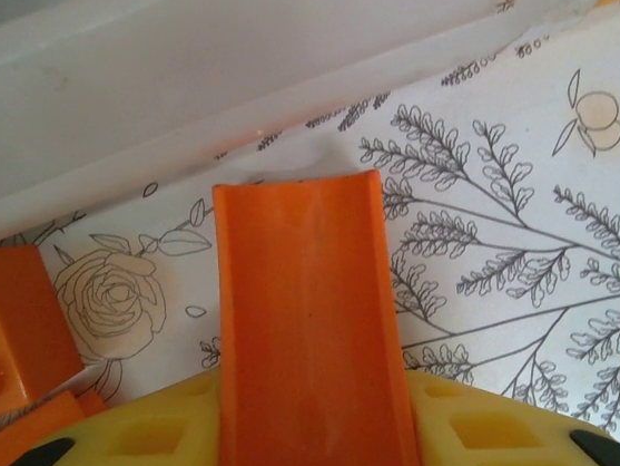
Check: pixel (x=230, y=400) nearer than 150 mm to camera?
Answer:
yep
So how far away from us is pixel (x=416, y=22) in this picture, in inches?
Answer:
Around 2.5 in.
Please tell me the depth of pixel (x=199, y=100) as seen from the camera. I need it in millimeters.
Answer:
I'd say 63 mm.
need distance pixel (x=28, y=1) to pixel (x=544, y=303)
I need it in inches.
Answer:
Around 5.4 in.
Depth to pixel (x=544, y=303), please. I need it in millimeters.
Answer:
99 mm from the camera.
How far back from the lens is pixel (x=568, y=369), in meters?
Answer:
Maybe 0.099 m.
